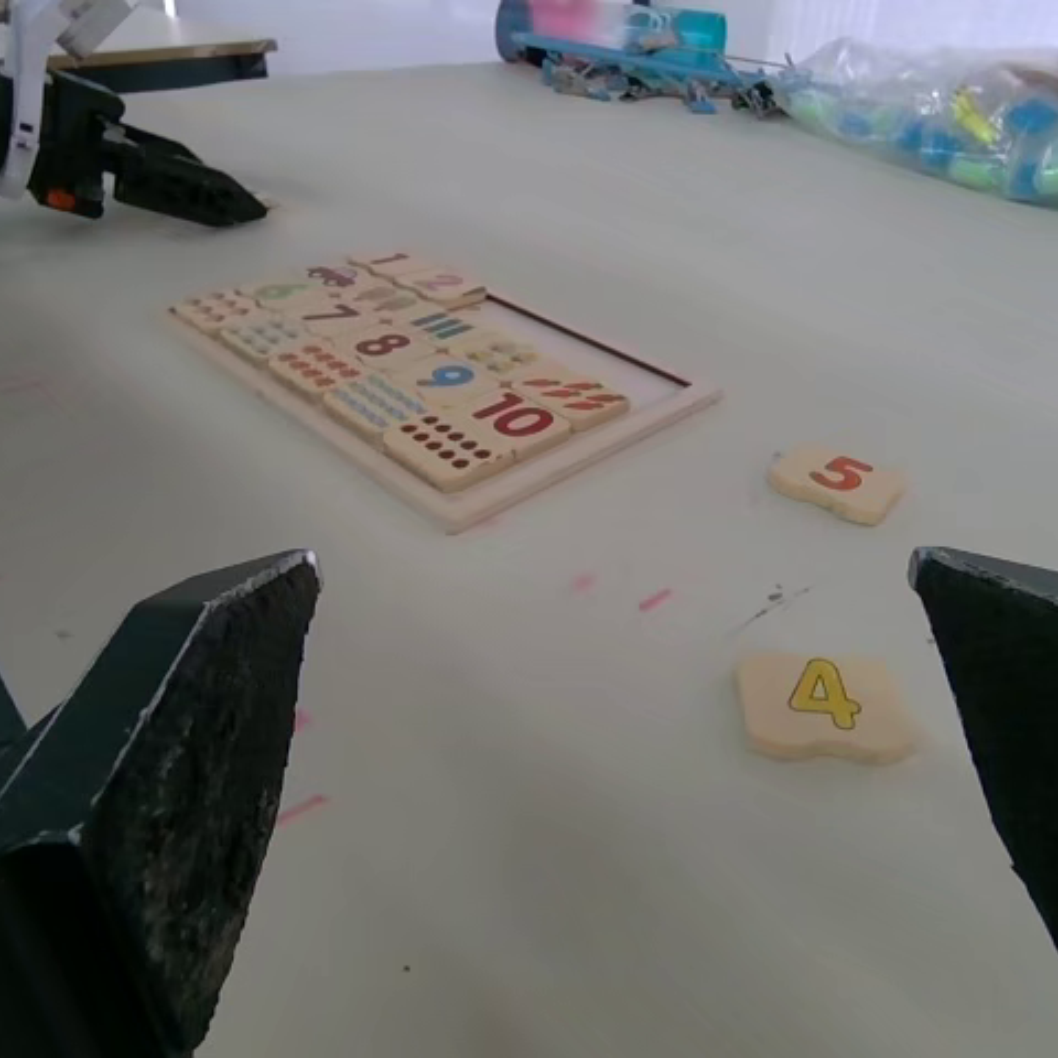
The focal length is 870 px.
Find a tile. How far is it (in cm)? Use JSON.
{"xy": [810, 706], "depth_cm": 19.1}
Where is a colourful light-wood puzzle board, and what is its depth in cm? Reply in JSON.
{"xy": [468, 402], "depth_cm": 29.4}
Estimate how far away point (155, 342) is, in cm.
33.7
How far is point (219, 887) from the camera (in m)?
0.072
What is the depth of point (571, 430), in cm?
28.8
